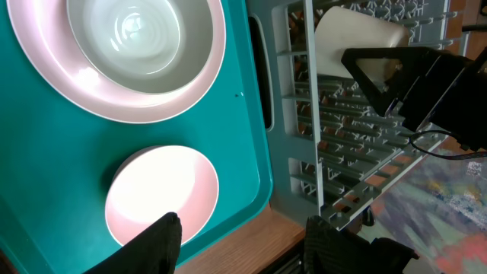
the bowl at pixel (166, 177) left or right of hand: Left
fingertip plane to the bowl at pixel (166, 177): 6.9in
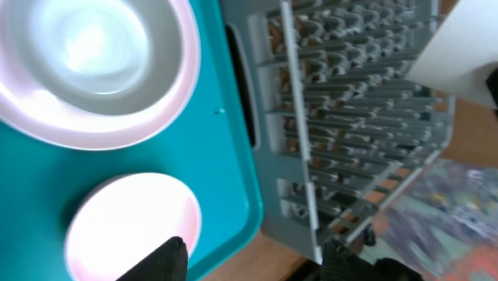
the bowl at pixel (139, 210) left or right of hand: Left
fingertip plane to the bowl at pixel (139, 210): 6.5in
